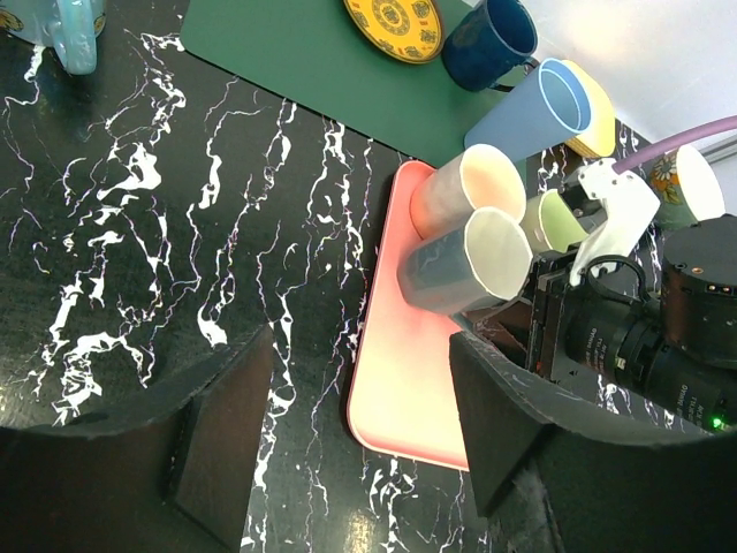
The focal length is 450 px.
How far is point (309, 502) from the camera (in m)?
0.360
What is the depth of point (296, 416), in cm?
37.1
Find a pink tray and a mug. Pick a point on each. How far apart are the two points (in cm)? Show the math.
Pink tray: pixel (403, 411), depth: about 42.1 cm
Mug: pixel (479, 177), depth: about 45.8 cm
Offset in the image plane: about 24.2 cm
Depth offset = 45.8 - 42.1 = 3.7 cm
Total distance = sqrt(offset in the image plane^2 + depth offset^2) = sqrt(24.2^2 + 3.7^2) = 24.5 cm
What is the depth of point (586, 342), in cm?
29.3
